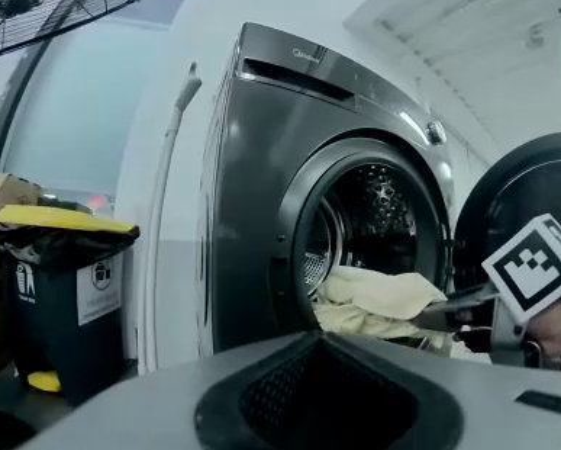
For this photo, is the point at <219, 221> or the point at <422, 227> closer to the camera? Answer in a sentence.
Looking at the point at <219, 221> and the point at <422, 227>, the camera sits closer to the point at <219, 221>.
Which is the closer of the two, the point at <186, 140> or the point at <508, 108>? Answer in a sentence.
Looking at the point at <186, 140> and the point at <508, 108>, what sits nearer the lens is the point at <186, 140>.
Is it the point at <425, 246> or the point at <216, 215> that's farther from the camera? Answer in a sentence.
For the point at <425, 246> versus the point at <216, 215>, the deeper object is the point at <425, 246>.
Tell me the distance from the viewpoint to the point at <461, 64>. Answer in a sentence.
Measured from the camera, the point at <461, 64> is 168.6 cm away.
